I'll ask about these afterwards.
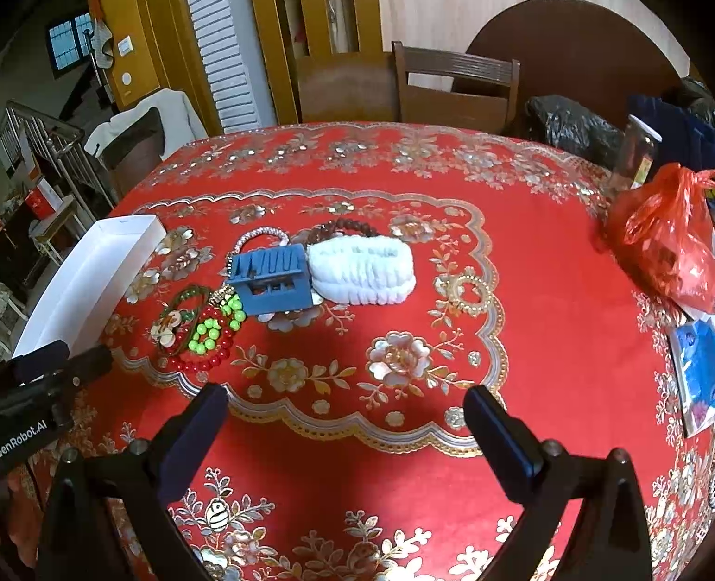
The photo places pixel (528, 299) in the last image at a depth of 22.9 cm.
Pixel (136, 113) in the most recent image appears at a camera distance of 67.2 cm.
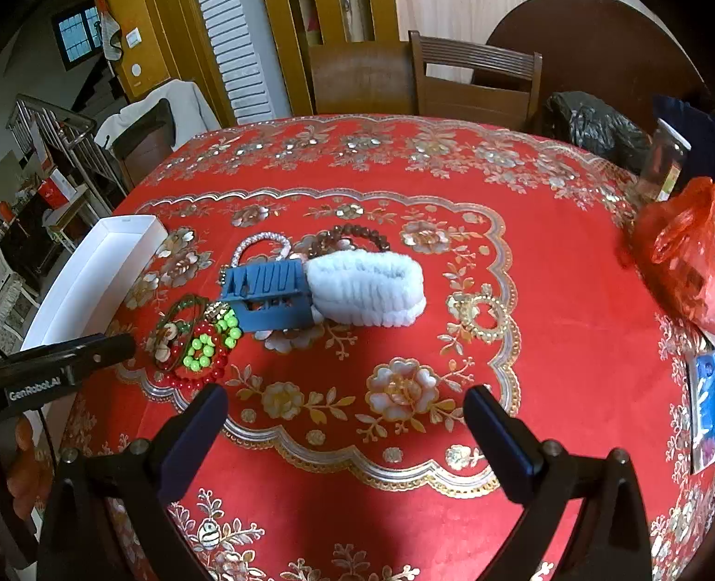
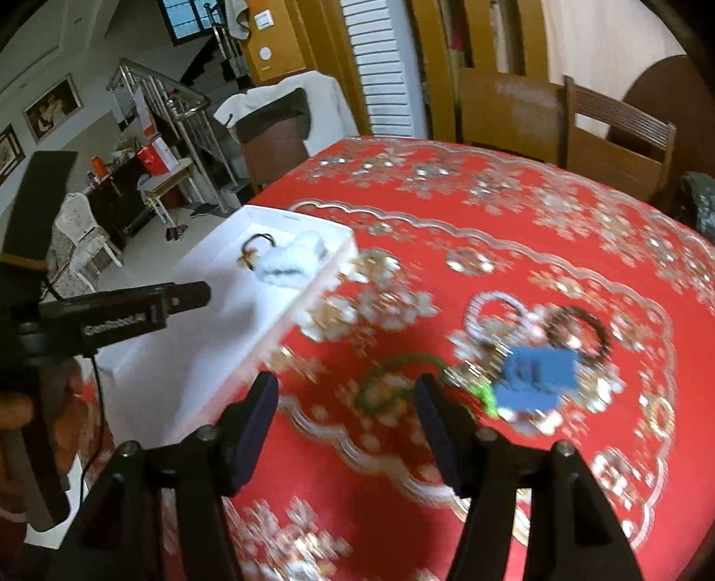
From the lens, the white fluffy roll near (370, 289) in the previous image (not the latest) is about 18.5 cm away.
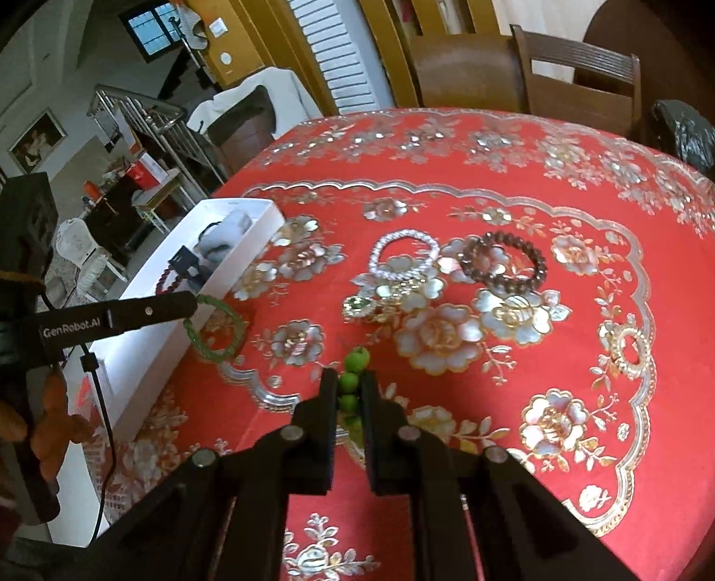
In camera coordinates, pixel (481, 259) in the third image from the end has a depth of 24.4 cm.
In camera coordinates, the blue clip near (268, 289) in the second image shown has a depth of 18.4 cm.
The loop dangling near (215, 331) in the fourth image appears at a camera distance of 26.7 cm.
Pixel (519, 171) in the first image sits 37.8 cm from the camera.
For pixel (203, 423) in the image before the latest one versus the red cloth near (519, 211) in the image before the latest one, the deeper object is the red cloth near (519, 211) in the image before the latest one.
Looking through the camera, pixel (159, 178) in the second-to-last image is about 203.2 cm away.
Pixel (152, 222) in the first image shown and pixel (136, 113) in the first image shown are 91.1 cm apart.
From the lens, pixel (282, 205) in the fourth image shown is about 37.2 cm away.
